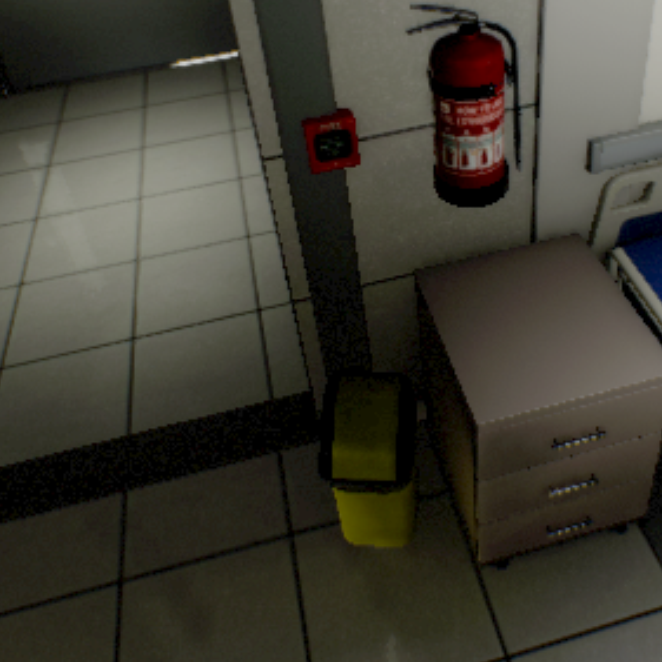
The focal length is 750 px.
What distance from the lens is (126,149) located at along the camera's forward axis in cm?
419

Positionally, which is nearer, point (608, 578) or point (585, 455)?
point (585, 455)

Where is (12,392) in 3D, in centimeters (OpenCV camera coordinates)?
(-117, 19, 302)

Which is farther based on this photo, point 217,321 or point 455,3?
point 217,321

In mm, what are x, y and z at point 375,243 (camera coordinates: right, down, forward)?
(131, -256, 2110)

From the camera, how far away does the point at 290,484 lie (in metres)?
2.57

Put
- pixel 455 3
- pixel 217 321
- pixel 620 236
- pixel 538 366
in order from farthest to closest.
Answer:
pixel 217 321, pixel 620 236, pixel 538 366, pixel 455 3

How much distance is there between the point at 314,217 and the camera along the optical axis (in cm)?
198

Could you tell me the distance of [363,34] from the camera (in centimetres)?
166

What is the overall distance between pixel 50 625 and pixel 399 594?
0.98m

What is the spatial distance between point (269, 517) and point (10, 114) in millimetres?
3395

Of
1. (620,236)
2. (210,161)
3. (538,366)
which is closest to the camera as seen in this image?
(538,366)

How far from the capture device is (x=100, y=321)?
323cm

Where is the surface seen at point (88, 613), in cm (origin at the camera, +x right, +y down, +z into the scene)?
(-67, 76, 238)

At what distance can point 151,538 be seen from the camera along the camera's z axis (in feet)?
8.26

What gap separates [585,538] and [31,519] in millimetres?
1713

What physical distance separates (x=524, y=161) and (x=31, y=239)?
2.59 meters

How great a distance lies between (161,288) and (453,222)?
162 centimetres

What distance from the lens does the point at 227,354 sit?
3002 mm

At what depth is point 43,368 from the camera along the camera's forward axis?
309 cm

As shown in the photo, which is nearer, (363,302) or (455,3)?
(455,3)

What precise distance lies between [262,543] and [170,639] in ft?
1.12

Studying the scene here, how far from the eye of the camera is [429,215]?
2071mm
